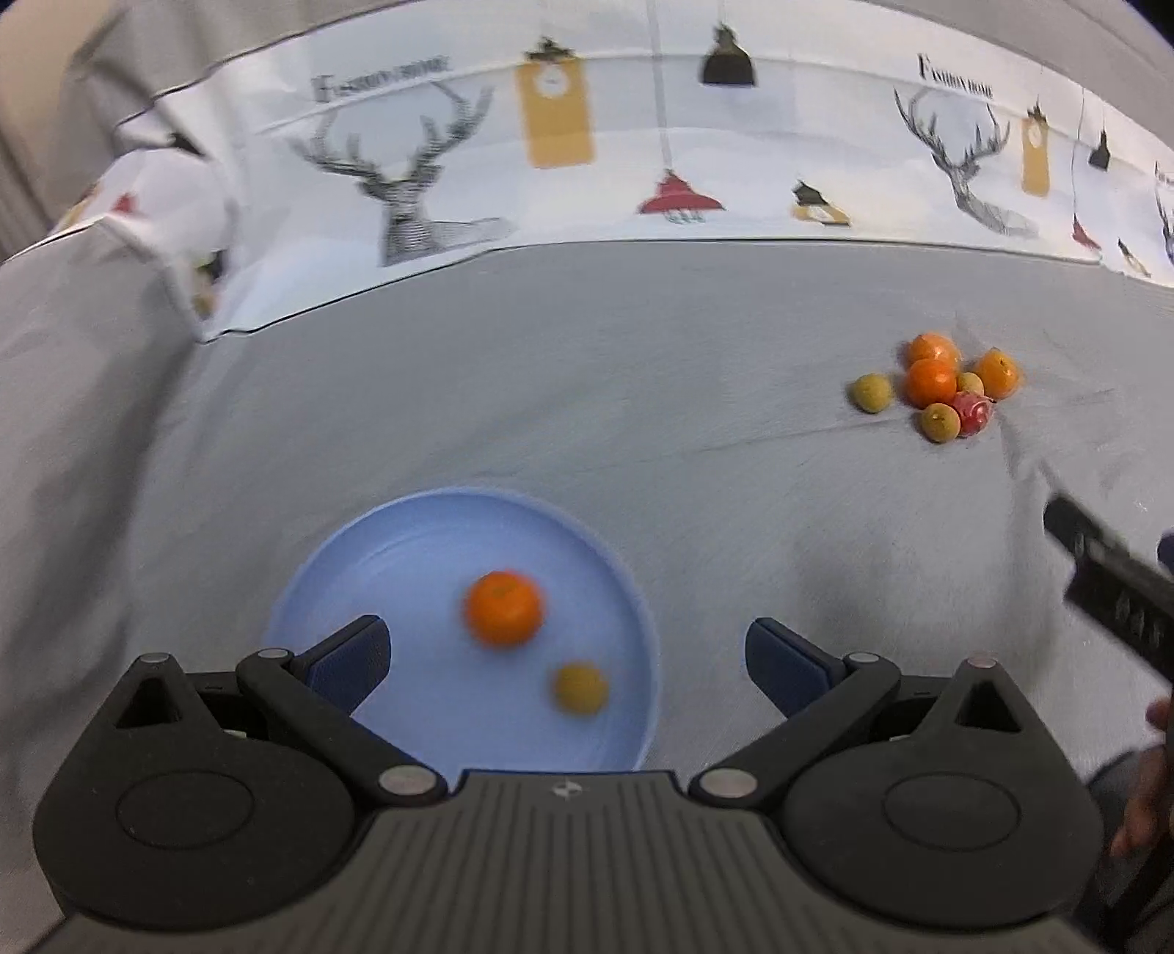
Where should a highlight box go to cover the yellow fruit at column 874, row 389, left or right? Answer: right
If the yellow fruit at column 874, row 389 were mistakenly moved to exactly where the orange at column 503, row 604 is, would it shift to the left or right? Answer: left
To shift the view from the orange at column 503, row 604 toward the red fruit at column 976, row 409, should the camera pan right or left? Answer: right
